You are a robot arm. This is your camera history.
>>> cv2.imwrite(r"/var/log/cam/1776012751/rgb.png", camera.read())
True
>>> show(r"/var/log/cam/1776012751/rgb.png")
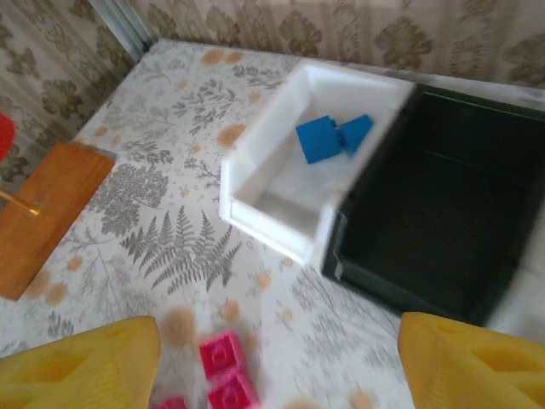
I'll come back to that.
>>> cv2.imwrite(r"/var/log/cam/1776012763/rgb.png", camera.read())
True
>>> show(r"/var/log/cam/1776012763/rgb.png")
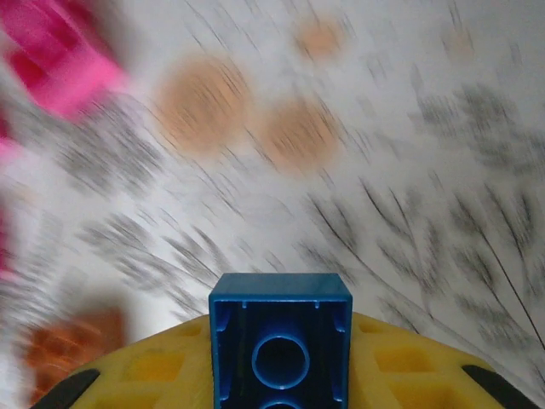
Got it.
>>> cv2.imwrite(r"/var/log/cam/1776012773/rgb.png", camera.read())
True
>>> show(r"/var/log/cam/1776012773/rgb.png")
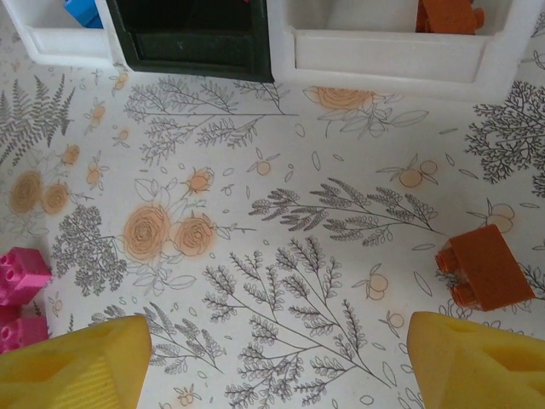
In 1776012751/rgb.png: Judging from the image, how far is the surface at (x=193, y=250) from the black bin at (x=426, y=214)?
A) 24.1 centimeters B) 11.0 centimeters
A)
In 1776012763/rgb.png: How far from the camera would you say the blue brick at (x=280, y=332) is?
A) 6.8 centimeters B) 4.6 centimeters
A)
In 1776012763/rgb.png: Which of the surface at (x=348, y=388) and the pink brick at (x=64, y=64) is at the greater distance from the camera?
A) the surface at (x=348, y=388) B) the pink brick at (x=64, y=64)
B)
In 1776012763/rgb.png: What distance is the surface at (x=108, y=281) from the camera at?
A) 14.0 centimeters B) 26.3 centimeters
A)
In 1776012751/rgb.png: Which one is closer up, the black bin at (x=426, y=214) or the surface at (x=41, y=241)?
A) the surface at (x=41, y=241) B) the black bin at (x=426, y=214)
B)
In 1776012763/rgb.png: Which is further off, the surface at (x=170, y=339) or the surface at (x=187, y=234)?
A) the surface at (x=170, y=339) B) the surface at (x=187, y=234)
B)
